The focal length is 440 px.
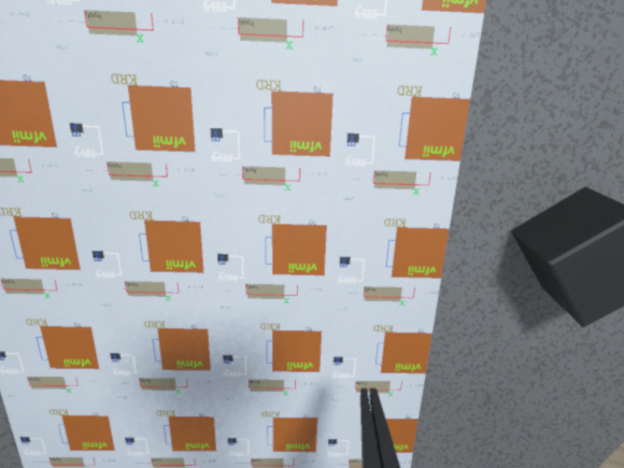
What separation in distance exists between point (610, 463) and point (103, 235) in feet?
4.55

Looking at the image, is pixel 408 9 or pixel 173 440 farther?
pixel 173 440

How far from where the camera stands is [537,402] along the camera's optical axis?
0.739 ft

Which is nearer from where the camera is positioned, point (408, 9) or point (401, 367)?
point (408, 9)

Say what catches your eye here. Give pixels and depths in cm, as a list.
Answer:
- cube [591, 255]: 15.6 cm

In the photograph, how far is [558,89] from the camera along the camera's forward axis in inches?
6.62

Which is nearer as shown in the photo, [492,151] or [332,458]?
[492,151]

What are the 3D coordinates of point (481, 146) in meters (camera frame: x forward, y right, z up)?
(0.176, 0.068, 0.035)

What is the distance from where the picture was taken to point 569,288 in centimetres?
16.1

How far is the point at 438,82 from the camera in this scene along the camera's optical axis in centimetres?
16.7

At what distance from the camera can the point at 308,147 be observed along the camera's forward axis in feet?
0.58

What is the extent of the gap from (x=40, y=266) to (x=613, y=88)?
0.808 feet

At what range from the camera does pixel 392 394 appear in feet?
0.73

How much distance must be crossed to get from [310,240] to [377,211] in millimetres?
31

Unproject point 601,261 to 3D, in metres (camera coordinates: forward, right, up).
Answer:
(0.157, 0.105, -0.010)

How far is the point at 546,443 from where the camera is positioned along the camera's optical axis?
9.29 inches

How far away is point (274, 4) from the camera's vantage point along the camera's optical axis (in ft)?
0.52
